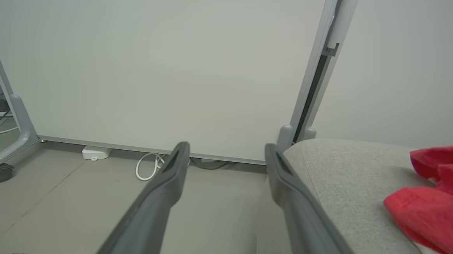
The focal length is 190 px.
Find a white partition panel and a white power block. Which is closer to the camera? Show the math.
White partition panel: at (156, 70), depth ≈ 56.5 cm
White power block: at (96, 153), depth ≈ 74.3 cm
Compare the depths: 56.5 < 74.3
Answer: white partition panel
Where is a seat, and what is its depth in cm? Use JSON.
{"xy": [344, 183], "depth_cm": 25.2}
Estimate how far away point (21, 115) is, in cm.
66.1
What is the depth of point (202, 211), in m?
0.60
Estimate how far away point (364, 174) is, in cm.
26.1
